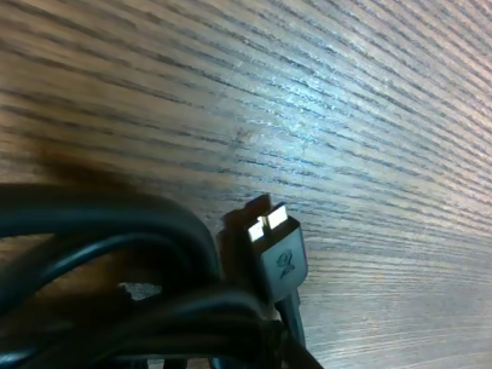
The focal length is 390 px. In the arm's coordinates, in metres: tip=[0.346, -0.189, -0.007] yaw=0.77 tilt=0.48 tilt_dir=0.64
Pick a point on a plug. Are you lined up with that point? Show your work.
Plug: pixel (273, 242)
Where the gripper would land: (203, 338)
Error right in the picture ≈ 0.021 m
Error up in the picture ≈ 0.020 m
Picture right, in the arm's axes = (cos(yaw), sin(yaw)) = (cos(0.77), sin(0.77)) = (0.718, 0.696)
Picture up, in the arm's axes = (-sin(yaw), cos(yaw)) = (-0.696, 0.718)
Move = error right × picture right + error up × picture up = 0.021 × (0.718, 0.696) + 0.020 × (-0.696, 0.718) = (0.001, 0.029) m
Goal = tip + move = (0.346, -0.189) + (0.001, 0.029) = (0.347, -0.160) m
Length of the move = √(0.001² + 0.029²) = 0.029 m
Lined up (within 0.02 m)? 0.029 ≥ 0.02, so no
